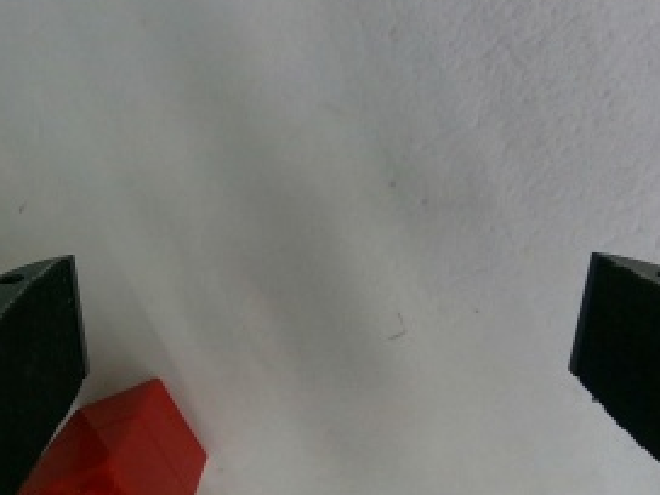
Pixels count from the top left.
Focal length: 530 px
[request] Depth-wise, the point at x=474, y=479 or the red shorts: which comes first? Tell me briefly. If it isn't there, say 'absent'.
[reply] absent
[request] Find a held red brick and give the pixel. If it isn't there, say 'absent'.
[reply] absent
[request] Quick check: how far is the point at x=416, y=132 from the point at x=47, y=54? A rough figure will do. Tell me briefly.
[reply] Just about 0.09 m.
[request] the depth at the red brick? A rough figure will do. Tell me briefly. If it isn't there, say 'absent'.
[reply] About 0.12 m.
